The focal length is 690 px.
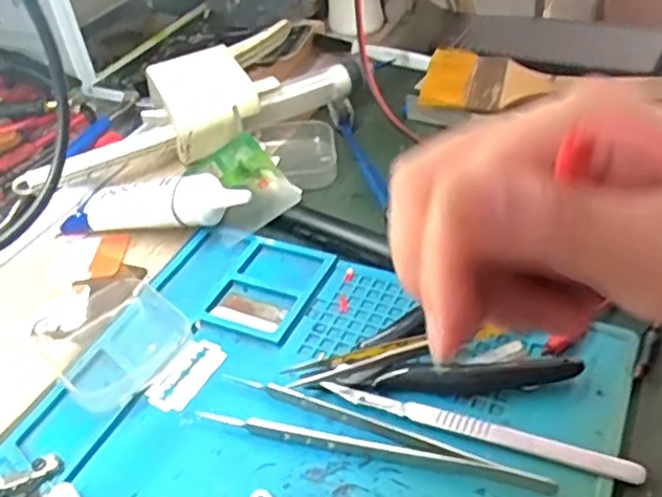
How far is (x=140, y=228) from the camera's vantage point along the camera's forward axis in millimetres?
425

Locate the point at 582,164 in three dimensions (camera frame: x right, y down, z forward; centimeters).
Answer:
(6.1, -2.1, 16.9)

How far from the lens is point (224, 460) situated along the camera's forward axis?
297 mm

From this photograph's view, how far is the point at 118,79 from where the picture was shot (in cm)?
59.3

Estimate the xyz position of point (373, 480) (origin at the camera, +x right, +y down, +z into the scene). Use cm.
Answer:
(1.7, 9.5, 28.4)

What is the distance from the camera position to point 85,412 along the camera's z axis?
0.317 m

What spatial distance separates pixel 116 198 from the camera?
1.414 feet

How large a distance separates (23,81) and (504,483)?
45.3cm

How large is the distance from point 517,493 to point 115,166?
12.78 inches

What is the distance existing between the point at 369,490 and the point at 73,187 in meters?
0.296

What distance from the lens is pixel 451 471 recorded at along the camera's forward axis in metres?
0.283

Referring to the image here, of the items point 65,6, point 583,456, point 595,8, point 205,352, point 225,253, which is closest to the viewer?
point 583,456

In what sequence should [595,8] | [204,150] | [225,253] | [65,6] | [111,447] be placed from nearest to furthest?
[111,447]
[225,253]
[204,150]
[65,6]
[595,8]

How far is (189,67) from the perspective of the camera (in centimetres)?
47.5

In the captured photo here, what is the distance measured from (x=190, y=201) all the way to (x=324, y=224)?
0.079m

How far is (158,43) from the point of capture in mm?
627

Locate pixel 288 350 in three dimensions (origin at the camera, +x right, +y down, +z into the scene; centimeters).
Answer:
(-2.1, 5.0, 34.1)

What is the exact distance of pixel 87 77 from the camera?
1.828 feet

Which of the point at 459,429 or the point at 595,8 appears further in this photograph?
the point at 595,8

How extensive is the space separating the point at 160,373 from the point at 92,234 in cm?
13.8

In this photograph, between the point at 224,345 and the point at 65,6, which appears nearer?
the point at 224,345

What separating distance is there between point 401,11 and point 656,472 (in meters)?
0.474

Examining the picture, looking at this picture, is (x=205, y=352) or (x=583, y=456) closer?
(x=583, y=456)
